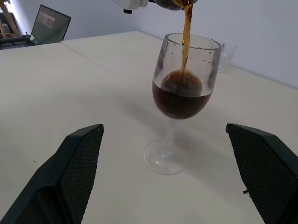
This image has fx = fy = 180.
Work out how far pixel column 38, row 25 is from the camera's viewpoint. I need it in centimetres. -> 101.9 centimetres
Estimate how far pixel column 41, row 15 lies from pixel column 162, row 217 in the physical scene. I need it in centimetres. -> 120.1 centimetres
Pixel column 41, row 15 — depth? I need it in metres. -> 1.016 metres
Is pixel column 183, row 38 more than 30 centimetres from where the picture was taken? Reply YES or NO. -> NO
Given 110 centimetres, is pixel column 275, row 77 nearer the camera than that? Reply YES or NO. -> YES
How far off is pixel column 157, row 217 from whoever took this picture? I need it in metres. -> 0.220 metres
